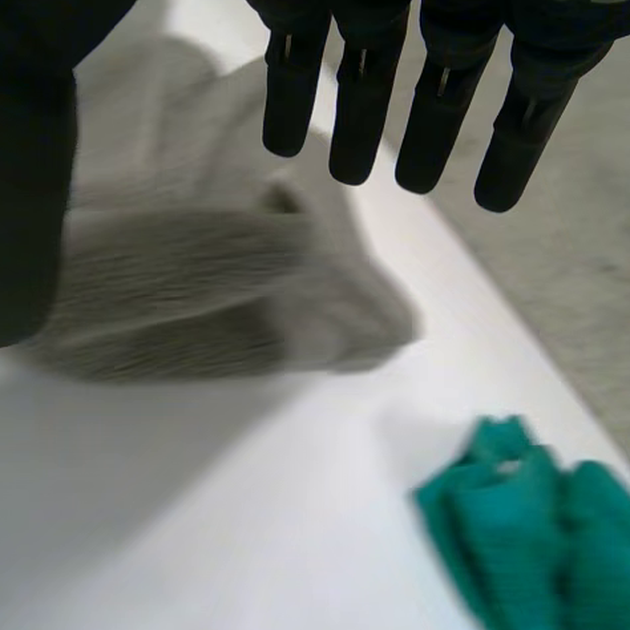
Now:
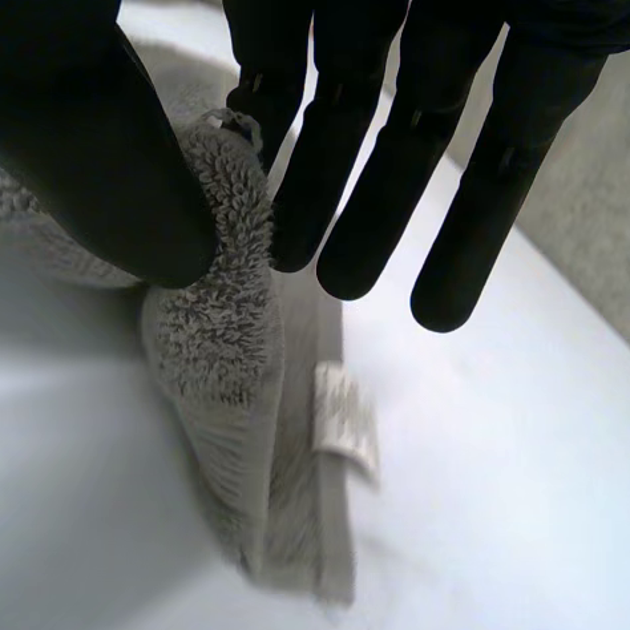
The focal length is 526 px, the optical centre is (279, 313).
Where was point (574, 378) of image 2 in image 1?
[372, 226]
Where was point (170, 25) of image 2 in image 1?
out of view
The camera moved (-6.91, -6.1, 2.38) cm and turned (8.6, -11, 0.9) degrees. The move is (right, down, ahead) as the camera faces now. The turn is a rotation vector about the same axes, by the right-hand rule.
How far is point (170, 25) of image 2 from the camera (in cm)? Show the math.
Match in image 1: out of view, so can't triangulate
Depth ≈ 43.7 cm
